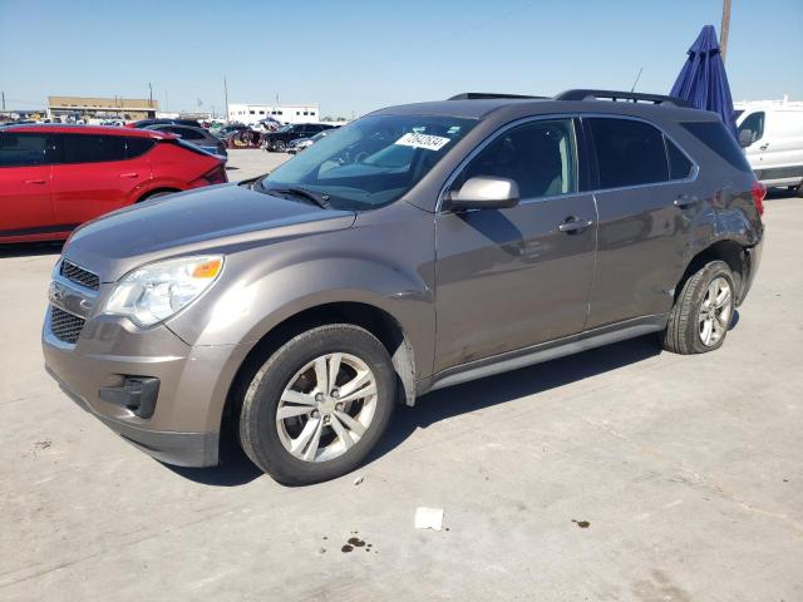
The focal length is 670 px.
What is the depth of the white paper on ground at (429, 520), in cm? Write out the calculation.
Edge pixels: (414, 518), (443, 518)
True size ≈ 12.4 cm
Apparent size = 443 - 414 = 29 px
Distance from the camera = focal length · true size / apparent size = 670 · 12.4 / 29 = 286.5 cm
